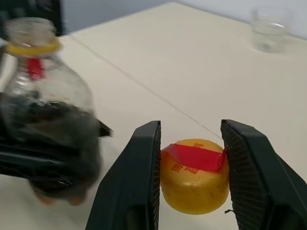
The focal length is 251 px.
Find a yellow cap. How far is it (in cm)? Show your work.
Position in the image: (194, 174)
Opposite edges: (195, 138), (195, 214)
Size in the image = 214 − 138 = 76 px
Physical size ≈ 2.8 cm
Distance from the camera = focal length × physical size / size in the image = 251 × 2.8 / 76 = 9.2 cm
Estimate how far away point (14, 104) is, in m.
0.156
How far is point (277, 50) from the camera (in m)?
0.530
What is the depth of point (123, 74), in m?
0.490
